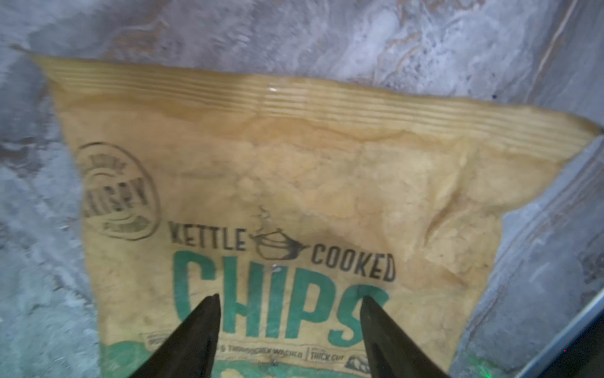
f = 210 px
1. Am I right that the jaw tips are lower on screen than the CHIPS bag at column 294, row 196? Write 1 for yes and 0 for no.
1
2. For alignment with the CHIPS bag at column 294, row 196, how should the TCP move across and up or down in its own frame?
right: 0.1 cm, up: 4.2 cm
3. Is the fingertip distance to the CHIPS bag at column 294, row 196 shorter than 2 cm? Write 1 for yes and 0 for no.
0
